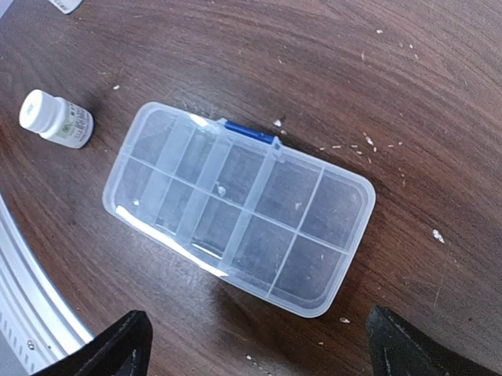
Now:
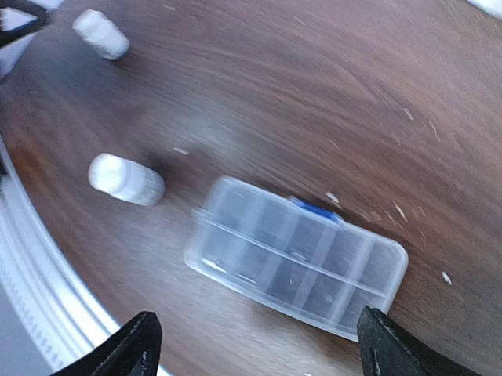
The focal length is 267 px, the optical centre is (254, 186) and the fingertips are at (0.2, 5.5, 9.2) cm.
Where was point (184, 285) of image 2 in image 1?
[107, 235]
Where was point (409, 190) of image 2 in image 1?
[381, 116]
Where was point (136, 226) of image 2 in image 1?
[69, 173]
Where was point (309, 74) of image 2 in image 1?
out of view
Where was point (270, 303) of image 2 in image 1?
[195, 258]
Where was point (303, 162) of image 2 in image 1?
[242, 84]
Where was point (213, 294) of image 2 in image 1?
[135, 245]
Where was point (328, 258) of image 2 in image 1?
[266, 197]
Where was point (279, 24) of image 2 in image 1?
out of view
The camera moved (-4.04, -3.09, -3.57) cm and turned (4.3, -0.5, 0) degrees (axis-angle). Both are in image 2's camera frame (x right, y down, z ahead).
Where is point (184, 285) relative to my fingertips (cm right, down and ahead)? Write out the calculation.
Same point in image 1: (107, 235)
Lens distortion: too large to triangulate
Estimated depth ≈ 18.4 cm
Right of the camera ≈ -5.2 cm
Down from the camera ≈ 7.4 cm
From the fingertips = (right, down, depth) - fingertips = (-5.2, 7.4, 18.4) - (0.2, 5.5, 9.2) = (-5.4, 1.9, 9.2) cm
Would the fingertips close on that exact spot? no
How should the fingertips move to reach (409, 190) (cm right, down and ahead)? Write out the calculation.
Same point in image 1: (381, 116)
Lens distortion: too large to triangulate
Estimated depth ≈ 16.7 cm
Right of the camera ≈ 11.0 cm
Down from the camera ≈ 0.3 cm
From the fingertips = (right, down, depth) - fingertips = (11.0, 0.3, 16.7) - (0.2, 5.5, 9.2) = (10.8, -5.2, 7.5) cm
Would the fingertips close on that exact spot? no
